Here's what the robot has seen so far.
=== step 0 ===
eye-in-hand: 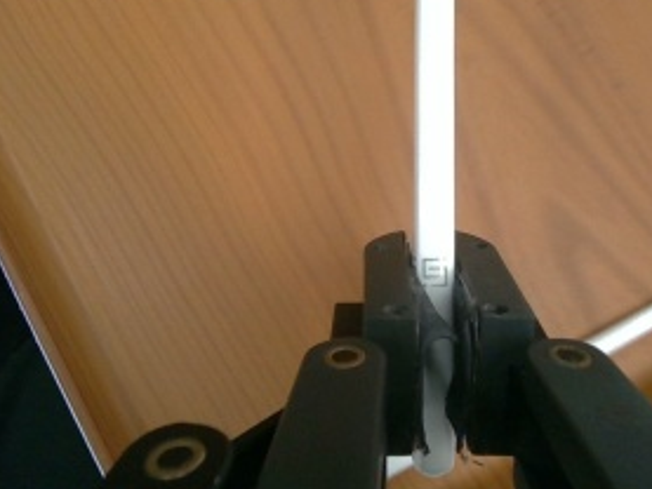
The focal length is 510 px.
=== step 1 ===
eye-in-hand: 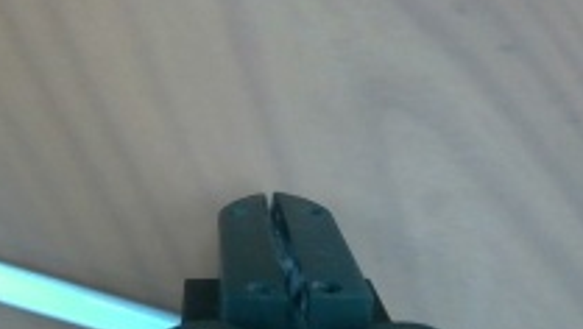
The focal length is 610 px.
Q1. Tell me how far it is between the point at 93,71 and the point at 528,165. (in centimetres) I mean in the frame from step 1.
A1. 8.4 centimetres

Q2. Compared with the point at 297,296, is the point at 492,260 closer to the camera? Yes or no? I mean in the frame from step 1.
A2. no

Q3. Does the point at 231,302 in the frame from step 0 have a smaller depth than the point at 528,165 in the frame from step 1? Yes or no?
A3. no

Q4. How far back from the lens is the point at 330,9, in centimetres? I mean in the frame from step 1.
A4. 12.0 centimetres

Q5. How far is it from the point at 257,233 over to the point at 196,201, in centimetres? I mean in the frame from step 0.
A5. 2.0 centimetres

